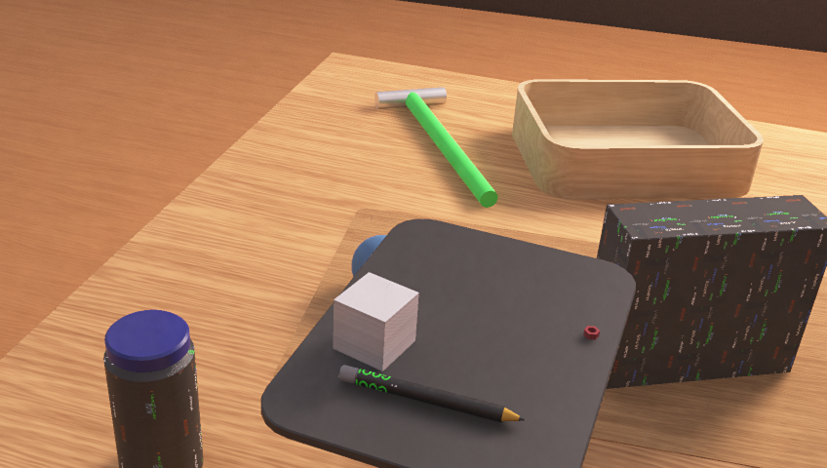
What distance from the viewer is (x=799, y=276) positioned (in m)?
0.89

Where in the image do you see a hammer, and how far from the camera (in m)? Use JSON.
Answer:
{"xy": [439, 136], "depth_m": 1.332}

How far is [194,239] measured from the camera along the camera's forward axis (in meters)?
1.10

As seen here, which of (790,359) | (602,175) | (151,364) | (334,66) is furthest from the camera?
(334,66)

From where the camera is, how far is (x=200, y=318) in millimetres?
975

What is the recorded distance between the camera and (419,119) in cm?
139.4

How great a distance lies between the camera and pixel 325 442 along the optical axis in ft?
1.86

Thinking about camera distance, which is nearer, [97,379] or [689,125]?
[97,379]

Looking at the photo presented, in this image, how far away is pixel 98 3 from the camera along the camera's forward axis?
12.903ft

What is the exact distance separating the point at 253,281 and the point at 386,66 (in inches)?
26.56

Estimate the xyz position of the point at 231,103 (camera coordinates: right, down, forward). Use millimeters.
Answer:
(-608, -435, 3144)

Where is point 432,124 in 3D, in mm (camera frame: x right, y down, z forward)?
(28, -159, 1361)

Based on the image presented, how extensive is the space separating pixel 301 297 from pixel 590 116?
62.1 cm

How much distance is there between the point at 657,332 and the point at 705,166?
426 millimetres

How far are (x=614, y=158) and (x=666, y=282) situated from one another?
388 millimetres

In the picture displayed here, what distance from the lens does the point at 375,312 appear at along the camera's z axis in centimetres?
61.2

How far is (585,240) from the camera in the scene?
3.786 feet

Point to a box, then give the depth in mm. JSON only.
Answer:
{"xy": [714, 286], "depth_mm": 871}
